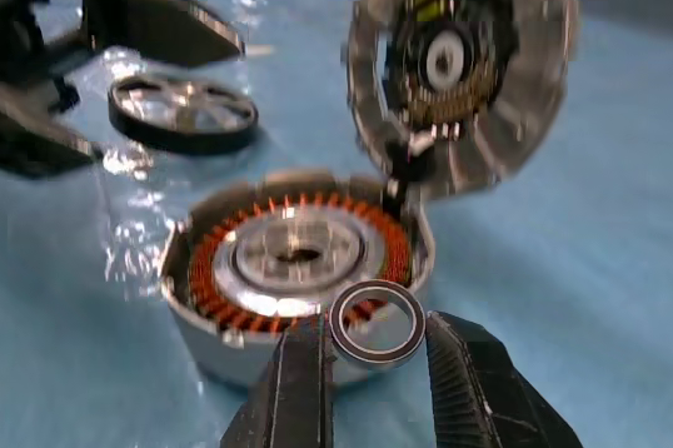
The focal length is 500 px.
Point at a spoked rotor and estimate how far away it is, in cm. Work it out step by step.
Location: (185, 110)
Opposite edges: (107, 104), (257, 125)
Span in the image = √((257 − 107)² + (125 − 104)²) = 151 px
Real span ≈ 8.2 cm
Depth = focal length × real span ÷ span in the image = 500 × 8.2 ÷ 151 = 27.2 cm
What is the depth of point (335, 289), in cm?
16.1
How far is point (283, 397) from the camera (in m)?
0.071
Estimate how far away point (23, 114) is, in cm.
13.2
